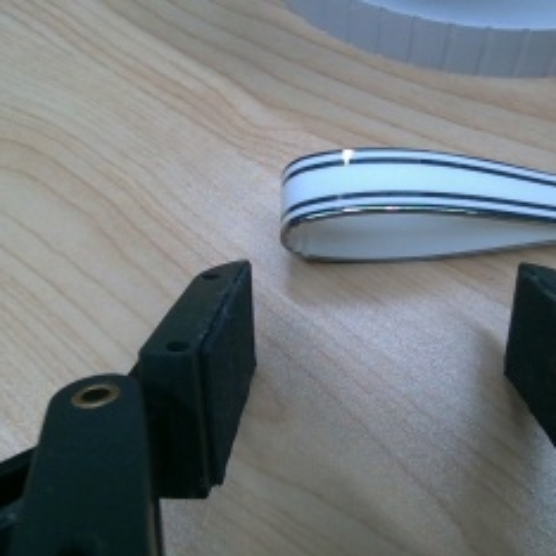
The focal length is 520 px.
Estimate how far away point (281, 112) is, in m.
0.144
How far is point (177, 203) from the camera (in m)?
0.128
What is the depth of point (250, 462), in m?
0.098
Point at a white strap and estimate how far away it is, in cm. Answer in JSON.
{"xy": [378, 203], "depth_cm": 10.3}
